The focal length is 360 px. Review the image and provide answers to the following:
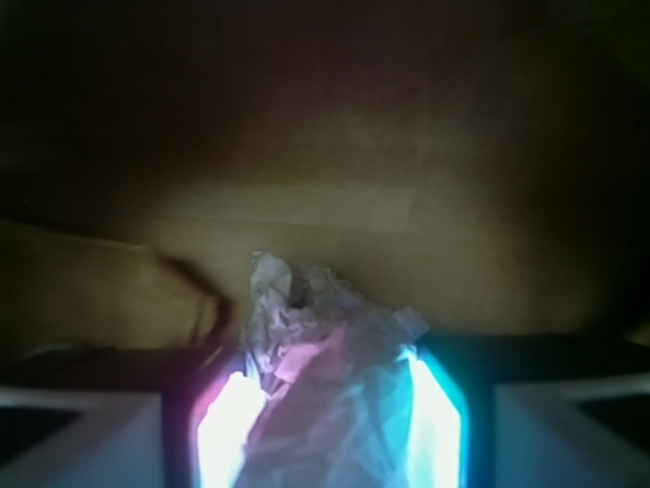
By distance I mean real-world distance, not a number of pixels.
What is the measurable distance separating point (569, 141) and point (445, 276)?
5.7 cm

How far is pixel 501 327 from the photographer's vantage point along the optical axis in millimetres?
107

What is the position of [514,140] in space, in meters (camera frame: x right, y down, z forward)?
(0.057, -0.031, 0.107)

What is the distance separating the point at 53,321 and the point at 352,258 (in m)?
0.091

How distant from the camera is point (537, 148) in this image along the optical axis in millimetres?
108

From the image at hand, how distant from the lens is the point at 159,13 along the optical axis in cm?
9.9

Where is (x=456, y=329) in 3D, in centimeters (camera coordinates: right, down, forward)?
(3.9, 2.5, 10.6)

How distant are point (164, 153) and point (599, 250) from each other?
135mm

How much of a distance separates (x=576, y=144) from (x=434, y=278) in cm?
6.1

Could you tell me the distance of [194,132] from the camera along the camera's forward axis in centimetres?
10.1

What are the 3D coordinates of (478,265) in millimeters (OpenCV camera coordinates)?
(45, 6, 106)

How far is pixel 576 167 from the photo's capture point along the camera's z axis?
108mm

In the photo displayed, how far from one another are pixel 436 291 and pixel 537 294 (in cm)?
3.2

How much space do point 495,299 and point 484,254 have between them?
0.014 meters

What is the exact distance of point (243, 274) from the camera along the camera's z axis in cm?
10.3

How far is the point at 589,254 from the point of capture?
0.109m

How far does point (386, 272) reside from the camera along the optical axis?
0.105m

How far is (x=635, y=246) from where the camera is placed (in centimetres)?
11.0
